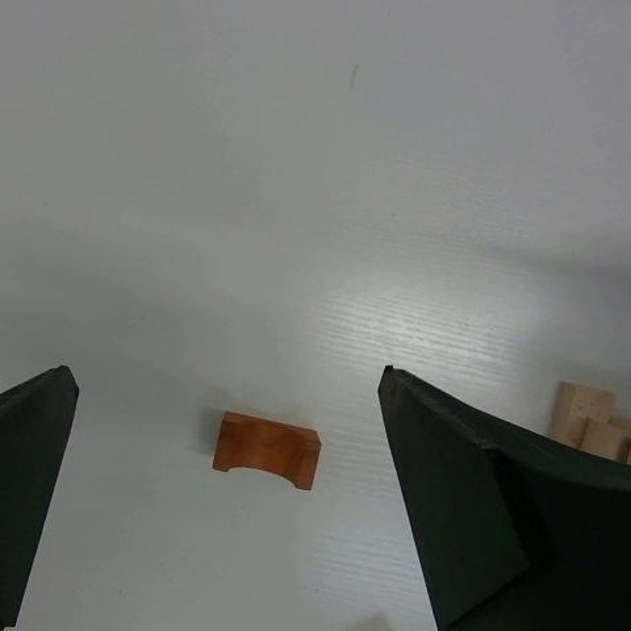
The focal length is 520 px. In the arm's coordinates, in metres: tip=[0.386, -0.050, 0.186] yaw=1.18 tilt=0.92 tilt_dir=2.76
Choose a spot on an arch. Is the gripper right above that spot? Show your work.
Arch: at (268, 444)
Where the gripper would land: (242, 358)
Error right in the picture ≈ 0.016 m
Error up in the picture ≈ -0.051 m
Picture right, in the arm's axes = (cos(yaw), sin(yaw)) = (cos(1.18), sin(1.18)) = (0.381, 0.925)
Picture up, in the arm's axes = (-sin(yaw), cos(yaw)) = (-0.925, 0.381)
Move = error right × picture right + error up × picture up = 0.016 × (0.381, 0.925) + (-0.051) × (-0.925, 0.381) = (0.053, -0.005) m
Target = tip + move = (0.386, -0.050) + (0.053, -0.005) = (0.439, -0.055) m
Length of the move = √(0.053² + (-0.005)²) = 0.053 m
Lined up (within 0.02 m)? 0.053 ≥ 0.02, so no
